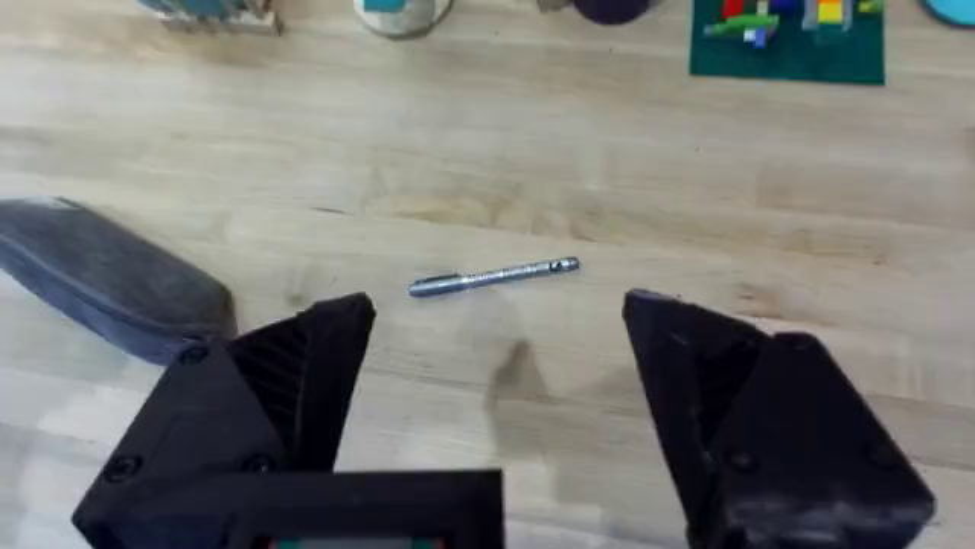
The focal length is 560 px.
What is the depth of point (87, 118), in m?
0.55
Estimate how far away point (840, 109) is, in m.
0.47
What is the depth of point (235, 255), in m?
0.50
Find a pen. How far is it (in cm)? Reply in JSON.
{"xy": [495, 278], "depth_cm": 46.1}
